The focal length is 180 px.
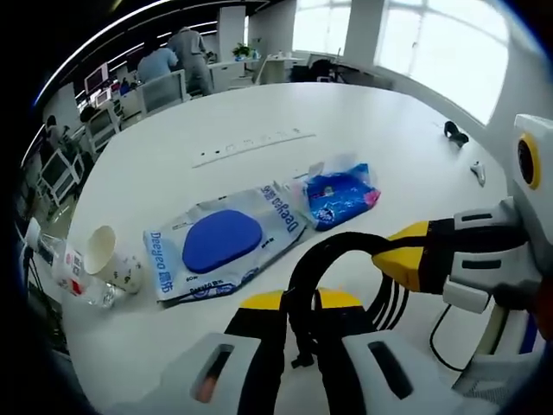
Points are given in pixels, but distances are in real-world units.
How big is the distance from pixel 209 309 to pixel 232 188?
0.625 feet

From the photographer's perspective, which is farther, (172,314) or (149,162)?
(149,162)

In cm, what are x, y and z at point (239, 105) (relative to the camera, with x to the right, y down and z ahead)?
(-19.2, -37.8, 54.5)

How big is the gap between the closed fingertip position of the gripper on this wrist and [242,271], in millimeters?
96

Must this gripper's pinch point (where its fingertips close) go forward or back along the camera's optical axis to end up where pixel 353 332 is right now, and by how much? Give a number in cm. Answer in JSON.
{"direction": "back", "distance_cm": 6.5}

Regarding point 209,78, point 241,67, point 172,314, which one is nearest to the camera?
point 172,314

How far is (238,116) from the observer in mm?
480

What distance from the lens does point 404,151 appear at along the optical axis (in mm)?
423

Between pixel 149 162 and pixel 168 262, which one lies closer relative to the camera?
pixel 168 262

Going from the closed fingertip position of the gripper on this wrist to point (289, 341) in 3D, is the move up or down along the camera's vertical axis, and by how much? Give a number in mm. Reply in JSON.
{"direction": "down", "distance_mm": 84}

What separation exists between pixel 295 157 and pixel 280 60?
298.2 cm

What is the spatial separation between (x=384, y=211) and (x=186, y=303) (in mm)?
319

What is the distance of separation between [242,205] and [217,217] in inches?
1.58

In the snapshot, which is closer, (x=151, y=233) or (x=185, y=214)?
(x=151, y=233)

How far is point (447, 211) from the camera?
295 mm

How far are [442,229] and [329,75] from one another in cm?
265.4

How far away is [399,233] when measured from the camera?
0.431 feet

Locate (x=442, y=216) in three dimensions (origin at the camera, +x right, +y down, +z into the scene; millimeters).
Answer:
(303, 6, 284)

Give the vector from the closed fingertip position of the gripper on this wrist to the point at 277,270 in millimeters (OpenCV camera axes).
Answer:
(-17, 17, 86)

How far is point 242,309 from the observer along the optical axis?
0.080 metres

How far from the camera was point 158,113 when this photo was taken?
56.8 centimetres

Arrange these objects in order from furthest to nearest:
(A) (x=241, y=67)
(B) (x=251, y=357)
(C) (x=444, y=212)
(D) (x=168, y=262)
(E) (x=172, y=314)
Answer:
(A) (x=241, y=67) → (C) (x=444, y=212) → (D) (x=168, y=262) → (E) (x=172, y=314) → (B) (x=251, y=357)

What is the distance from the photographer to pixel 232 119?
46.4cm

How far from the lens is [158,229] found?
0.691 feet

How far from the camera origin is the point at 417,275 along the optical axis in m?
0.088

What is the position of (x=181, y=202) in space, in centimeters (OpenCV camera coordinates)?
(-18.7, -1.8, 26.4)

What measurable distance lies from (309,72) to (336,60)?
84.5 centimetres
